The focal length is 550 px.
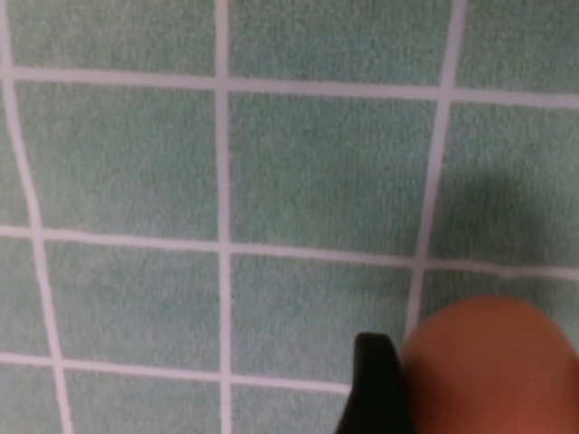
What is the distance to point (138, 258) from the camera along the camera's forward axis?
139 millimetres

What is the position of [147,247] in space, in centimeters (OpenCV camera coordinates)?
(-3.5, 0.5, 13.7)

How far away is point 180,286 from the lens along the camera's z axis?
0.463 feet

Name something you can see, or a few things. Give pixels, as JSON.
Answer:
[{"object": "egg", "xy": [493, 363]}]

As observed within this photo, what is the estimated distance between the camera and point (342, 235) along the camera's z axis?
0.13 meters

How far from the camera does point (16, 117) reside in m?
0.13

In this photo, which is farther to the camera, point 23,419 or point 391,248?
point 23,419

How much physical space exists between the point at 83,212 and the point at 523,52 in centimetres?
10.5

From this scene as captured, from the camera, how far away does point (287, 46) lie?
0.12 metres

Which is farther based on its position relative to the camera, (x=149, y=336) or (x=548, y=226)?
(x=149, y=336)

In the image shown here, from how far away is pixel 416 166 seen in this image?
0.12 meters

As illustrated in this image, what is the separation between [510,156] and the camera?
12.1cm

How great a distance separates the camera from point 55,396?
160mm

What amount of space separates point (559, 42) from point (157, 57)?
0.08m

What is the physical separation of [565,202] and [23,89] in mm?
124

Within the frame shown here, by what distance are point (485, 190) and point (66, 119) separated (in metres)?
0.10

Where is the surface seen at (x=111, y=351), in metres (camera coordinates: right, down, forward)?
(-0.048, 0.034, 0.151)
